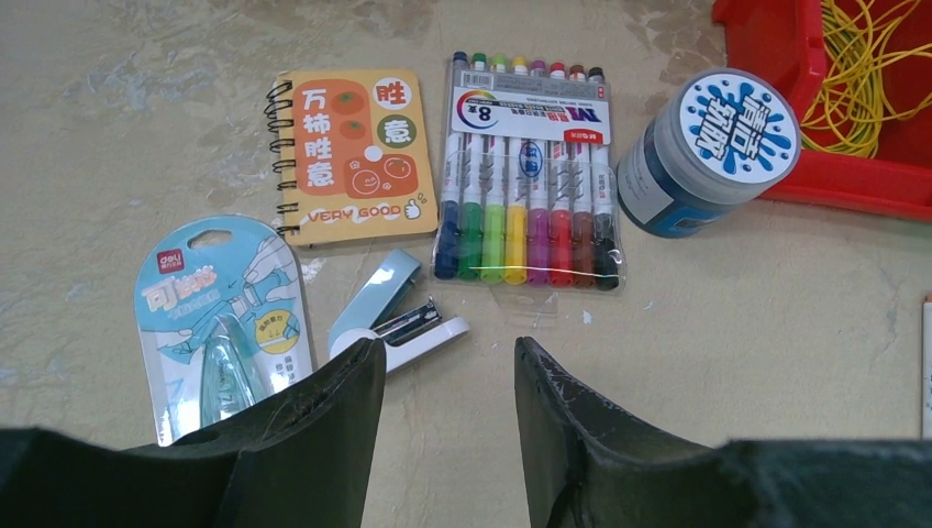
- 5cm wide hole, the marker pack @ column 529, row 209 pass or not
Yes or no?
= No
- How far away from the viewer does the marker pack @ column 529, row 209 sit (cm)? No need to be exact. Just the number.
= 26
- the depth at the stapler (cm)? No need to be exact. Just the number.
= 22
